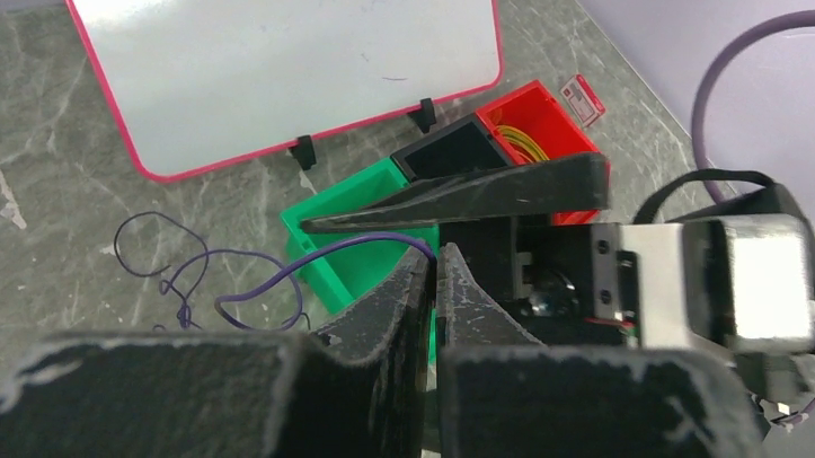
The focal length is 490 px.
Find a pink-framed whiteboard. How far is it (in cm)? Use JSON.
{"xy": [273, 18], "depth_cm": 45.9}
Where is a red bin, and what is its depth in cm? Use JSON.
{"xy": [543, 103], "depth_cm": 60.5}
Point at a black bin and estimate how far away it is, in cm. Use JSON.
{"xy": [448, 153], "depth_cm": 52.3}
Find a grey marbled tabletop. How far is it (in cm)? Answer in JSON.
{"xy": [47, 199], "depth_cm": 41.0}
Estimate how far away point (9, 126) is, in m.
0.423
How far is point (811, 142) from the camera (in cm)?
73.8
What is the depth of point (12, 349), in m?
0.359
